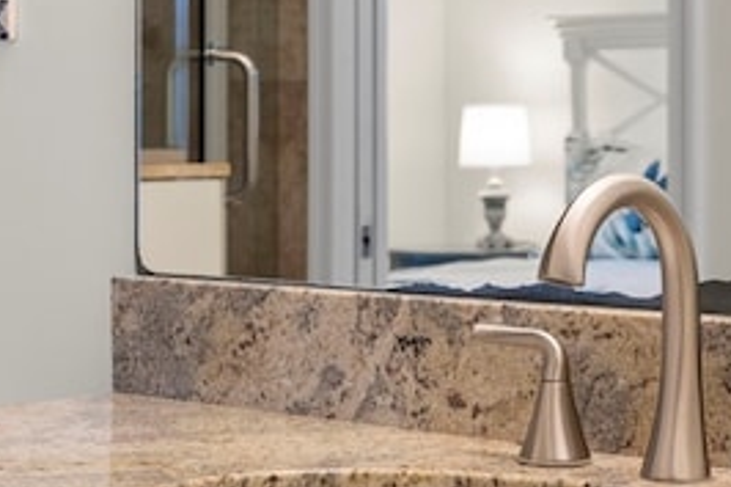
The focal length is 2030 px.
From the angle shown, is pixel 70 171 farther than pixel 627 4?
Yes

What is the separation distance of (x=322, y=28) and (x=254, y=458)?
43cm

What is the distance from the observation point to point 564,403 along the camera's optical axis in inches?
58.4

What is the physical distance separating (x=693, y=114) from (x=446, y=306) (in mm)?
280

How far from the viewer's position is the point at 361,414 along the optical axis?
1.70 metres

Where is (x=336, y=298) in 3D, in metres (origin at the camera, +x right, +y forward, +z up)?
(-0.02, 1.73, -0.05)

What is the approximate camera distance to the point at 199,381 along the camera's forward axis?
183 centimetres

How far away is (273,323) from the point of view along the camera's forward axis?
177 cm

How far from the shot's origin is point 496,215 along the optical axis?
64.1 inches

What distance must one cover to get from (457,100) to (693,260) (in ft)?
1.01

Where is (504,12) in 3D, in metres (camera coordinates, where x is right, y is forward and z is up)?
(0.11, 1.59, 0.18)

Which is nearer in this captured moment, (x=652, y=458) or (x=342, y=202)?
(x=652, y=458)

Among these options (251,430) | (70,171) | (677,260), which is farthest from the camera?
(70,171)

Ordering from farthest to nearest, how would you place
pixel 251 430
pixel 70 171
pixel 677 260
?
pixel 70 171, pixel 251 430, pixel 677 260

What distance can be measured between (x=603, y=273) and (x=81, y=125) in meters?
0.60

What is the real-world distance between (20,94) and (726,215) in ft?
2.59

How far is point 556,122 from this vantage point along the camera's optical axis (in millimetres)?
1572

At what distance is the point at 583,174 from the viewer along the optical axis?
1.56m

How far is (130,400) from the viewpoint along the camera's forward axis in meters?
1.84

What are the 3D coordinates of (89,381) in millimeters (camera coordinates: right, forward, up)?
(-263, 1942, -131)

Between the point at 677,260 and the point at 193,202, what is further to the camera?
the point at 193,202

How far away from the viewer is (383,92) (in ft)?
5.60

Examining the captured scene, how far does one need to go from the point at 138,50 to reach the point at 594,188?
25.9 inches
